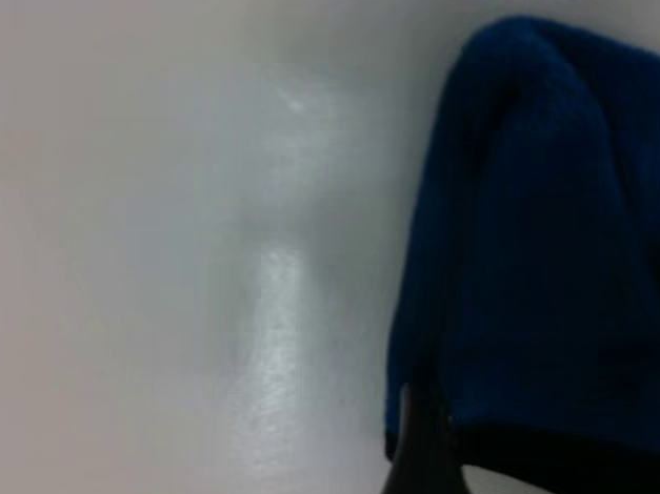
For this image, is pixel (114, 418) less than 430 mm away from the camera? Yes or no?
Yes

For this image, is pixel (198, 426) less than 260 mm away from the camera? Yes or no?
Yes

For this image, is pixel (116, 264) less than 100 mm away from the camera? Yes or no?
No

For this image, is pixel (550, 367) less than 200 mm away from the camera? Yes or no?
Yes

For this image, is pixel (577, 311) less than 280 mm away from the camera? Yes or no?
Yes

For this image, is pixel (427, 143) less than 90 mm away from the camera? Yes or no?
No

